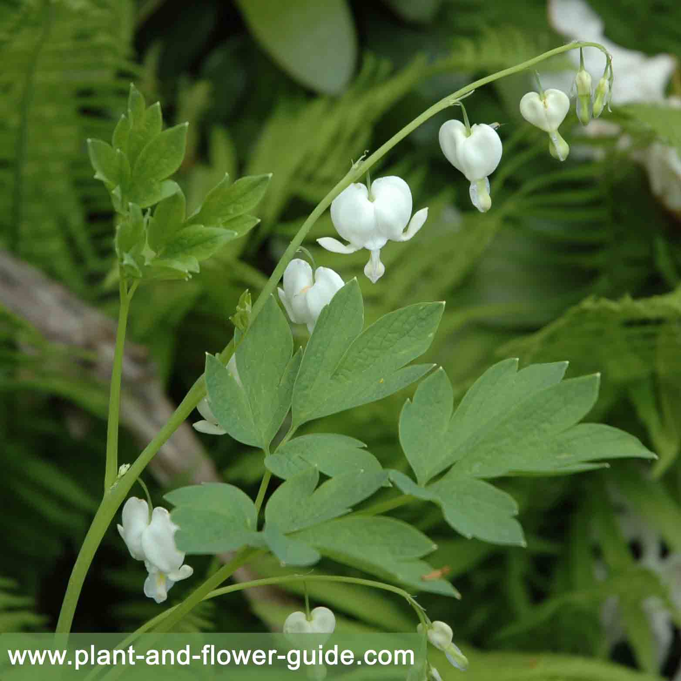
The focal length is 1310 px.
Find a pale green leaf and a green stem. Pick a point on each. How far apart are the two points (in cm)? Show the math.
Pale green leaf: pixel (379, 549), depth: about 32.9 cm
Green stem: pixel (257, 308), depth: about 37.4 cm
Difference across the image: about 7.0 cm
Depth difference = 37.4 - 32.9 = 4.5 cm
Distance = sqrt(difference across the image^2 + depth difference^2) = sqrt(7.0^2 + 4.5^2) = 8.3 cm
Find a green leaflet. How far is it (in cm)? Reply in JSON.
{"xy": [500, 441], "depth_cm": 35.7}
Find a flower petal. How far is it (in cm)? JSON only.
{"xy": [161, 542], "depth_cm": 37.0}
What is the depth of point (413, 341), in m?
0.373
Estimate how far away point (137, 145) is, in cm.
37.1
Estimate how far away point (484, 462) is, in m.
0.356
